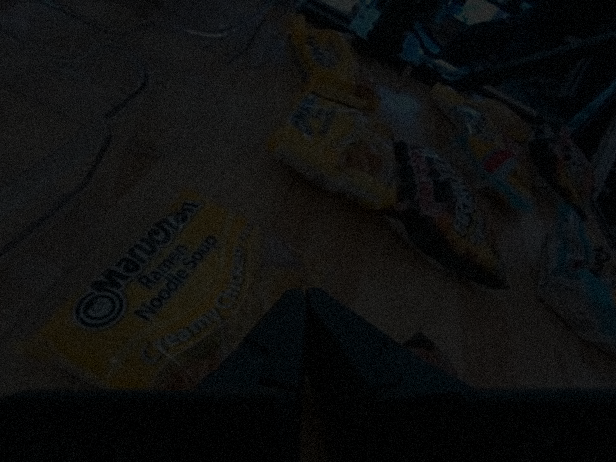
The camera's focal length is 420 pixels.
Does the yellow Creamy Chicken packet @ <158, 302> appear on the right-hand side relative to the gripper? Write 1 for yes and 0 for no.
0
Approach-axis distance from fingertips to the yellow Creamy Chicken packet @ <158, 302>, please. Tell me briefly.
I'd say 78 millimetres.
